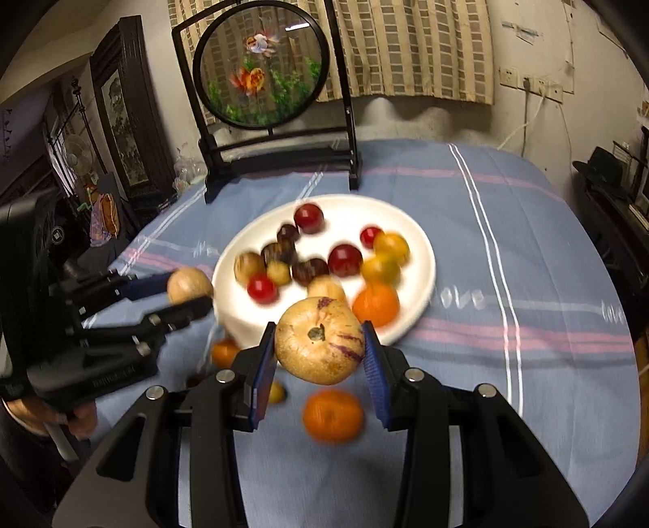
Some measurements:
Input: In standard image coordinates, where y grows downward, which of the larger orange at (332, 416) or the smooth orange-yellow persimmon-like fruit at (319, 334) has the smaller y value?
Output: the smooth orange-yellow persimmon-like fruit
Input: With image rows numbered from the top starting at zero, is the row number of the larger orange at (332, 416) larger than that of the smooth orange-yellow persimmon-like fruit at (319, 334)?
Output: yes
